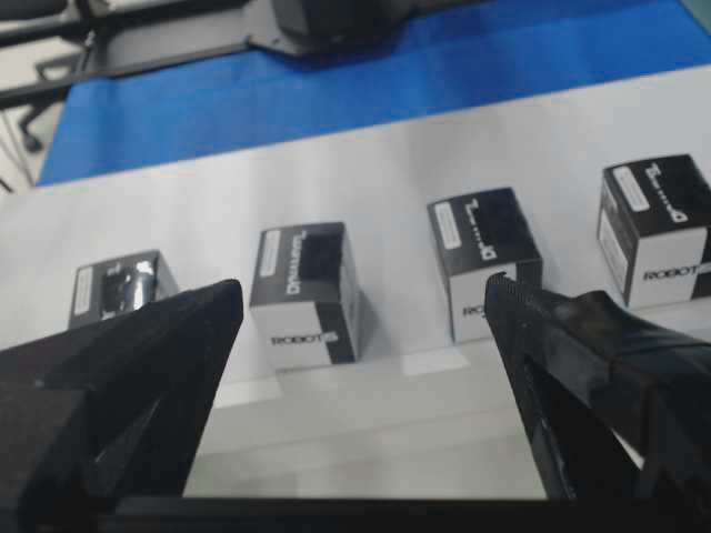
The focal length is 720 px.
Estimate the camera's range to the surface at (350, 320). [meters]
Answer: 0.380 m
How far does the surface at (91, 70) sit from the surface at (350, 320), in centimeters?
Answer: 62.0 cm
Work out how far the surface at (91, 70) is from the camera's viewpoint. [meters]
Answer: 0.849 m
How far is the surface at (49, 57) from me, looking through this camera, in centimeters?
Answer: 242.2 cm
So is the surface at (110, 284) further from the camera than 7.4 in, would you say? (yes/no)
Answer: yes
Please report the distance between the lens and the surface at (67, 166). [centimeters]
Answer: 71.9 cm
